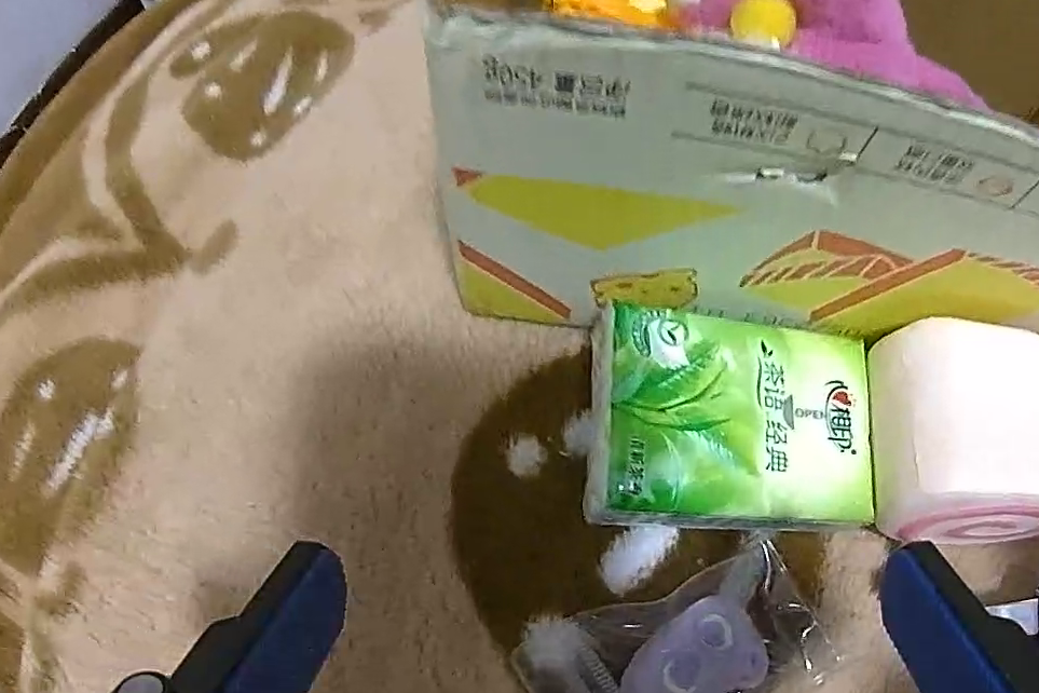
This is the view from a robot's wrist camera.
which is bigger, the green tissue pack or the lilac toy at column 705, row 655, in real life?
green tissue pack
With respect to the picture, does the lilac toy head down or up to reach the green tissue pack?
up
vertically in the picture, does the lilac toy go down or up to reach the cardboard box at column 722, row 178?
up
